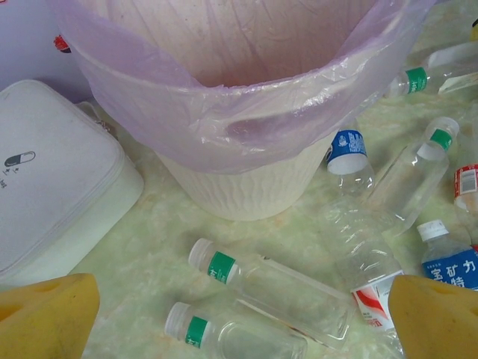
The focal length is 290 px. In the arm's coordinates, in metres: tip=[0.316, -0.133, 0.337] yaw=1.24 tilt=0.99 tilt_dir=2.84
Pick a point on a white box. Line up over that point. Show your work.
White box: pixel (70, 182)
Going straight down, the gripper lands at: (254, 315)
Gap right in the image: about -0.233 m
Gap up in the image: about 0.147 m
Image right, in the arm's axes = (cos(yaw), sin(yaw)) = (cos(1.24), sin(1.24)) = (0.325, 0.946)
Image up, in the arm's axes = (-sin(yaw), cos(yaw)) = (-0.946, 0.325)
Move = gap right * image right + gap up * image up = -0.233 * (0.325, 0.946) + 0.147 * (-0.946, 0.325) = (-0.215, -0.173) m
Goal = tip + move = (0.316, -0.133) + (-0.215, -0.173) = (0.101, -0.306) m
Length of the move = sqrt((-0.215)^2 + (-0.173)^2) = 0.276 m
Lined up to begin with (within 0.02 m)? 0.276 >= 0.02, so no
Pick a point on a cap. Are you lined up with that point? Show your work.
Cap: pixel (432, 229)
Going straight down, the gripper lands at: (254, 315)
Gap right in the image: about 0.228 m
Gap up in the image: about 0.099 m
Image right, in the arm's axes = (cos(yaw), sin(yaw)) = (cos(1.24), sin(1.24)) = (0.325, 0.946)
Image up, in the arm's axes = (-sin(yaw), cos(yaw)) = (-0.946, 0.325)
Move = gap right * image right + gap up * image up = 0.228 * (0.325, 0.946) + 0.099 * (-0.946, 0.325) = (-0.020, 0.248) m
Goal = tip + move = (0.316, -0.133) + (-0.020, 0.248) = (0.296, 0.115) m
Length of the move = sqrt((-0.020)^2 + 0.248^2) = 0.249 m
Lined up (within 0.02 m)? 0.249 >= 0.02, so no
